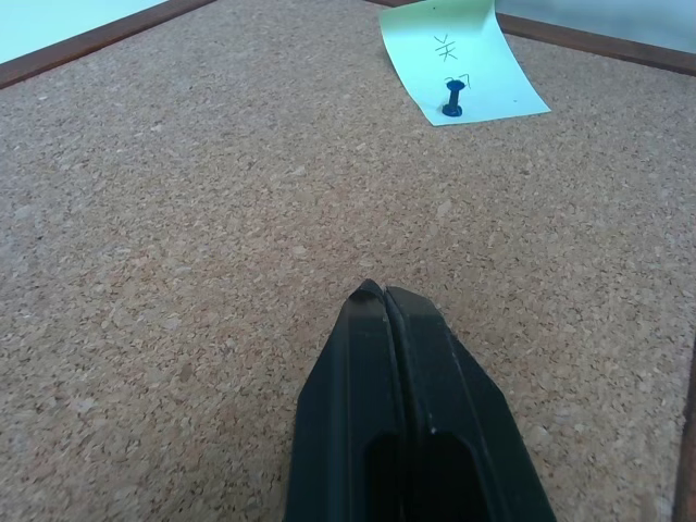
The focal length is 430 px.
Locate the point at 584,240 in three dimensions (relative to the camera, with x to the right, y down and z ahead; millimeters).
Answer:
(70, -7, 125)

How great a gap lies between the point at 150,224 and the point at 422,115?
0.108 metres

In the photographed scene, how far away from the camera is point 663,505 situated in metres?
0.080

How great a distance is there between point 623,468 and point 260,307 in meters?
0.086

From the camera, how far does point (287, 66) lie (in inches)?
7.63

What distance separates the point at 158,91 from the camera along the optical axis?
0.178m

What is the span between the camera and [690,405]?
0.093 meters

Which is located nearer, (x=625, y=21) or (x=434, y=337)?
(x=434, y=337)

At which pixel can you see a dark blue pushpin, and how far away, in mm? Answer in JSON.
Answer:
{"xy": [452, 97], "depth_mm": 164}

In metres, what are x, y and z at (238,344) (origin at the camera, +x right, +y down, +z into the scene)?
(-0.026, 0.019, 0.101)

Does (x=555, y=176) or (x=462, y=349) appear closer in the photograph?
(x=462, y=349)

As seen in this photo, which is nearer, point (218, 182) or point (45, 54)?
point (218, 182)

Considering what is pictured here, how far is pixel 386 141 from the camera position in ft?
0.511

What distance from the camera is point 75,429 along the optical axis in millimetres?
88

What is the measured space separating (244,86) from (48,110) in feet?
0.254

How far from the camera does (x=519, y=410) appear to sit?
0.092 m

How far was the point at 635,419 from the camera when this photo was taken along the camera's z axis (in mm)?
91

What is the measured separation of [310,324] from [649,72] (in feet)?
0.658
